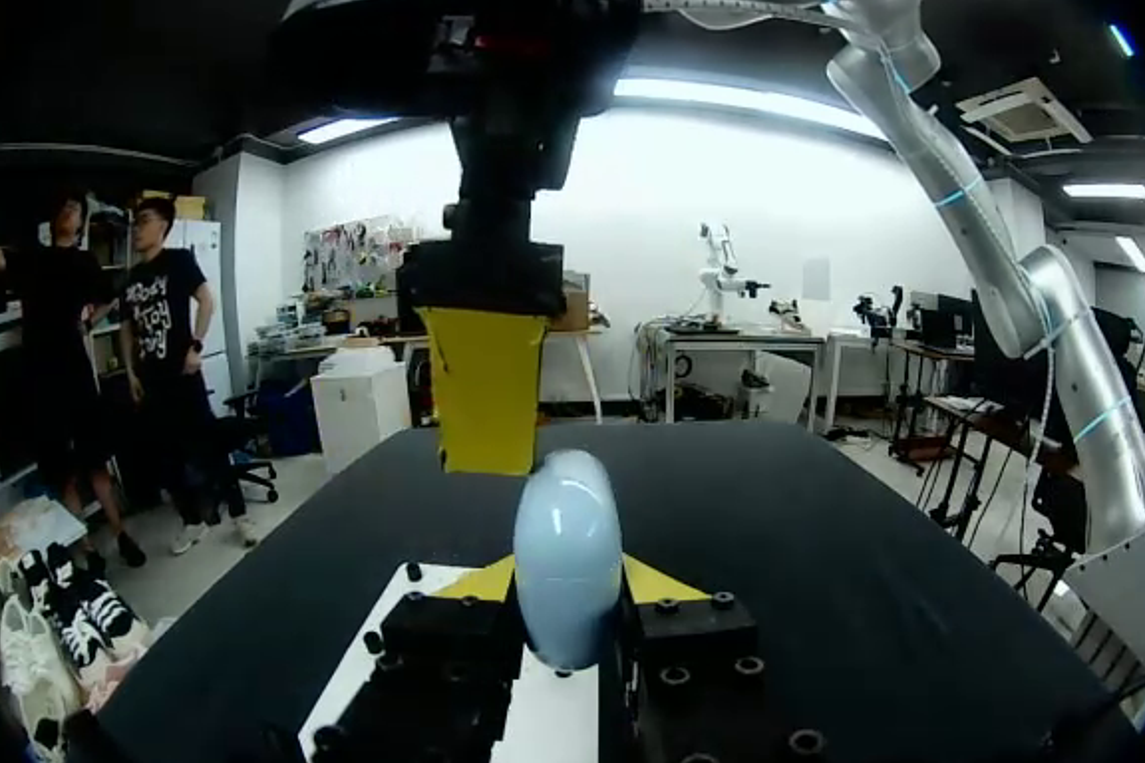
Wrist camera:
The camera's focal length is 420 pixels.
- What's the actual width across the pale blue case at column 567, row 559? In centimetres, please. Tell me briefly.
- The real width of the pale blue case at column 567, row 559 is roughly 2.4cm.
- How far back from the lens is the pale blue case at column 567, row 559? In centimetres, please. Tell me briefly.
- The camera sees the pale blue case at column 567, row 559 at a depth of 8.7cm.
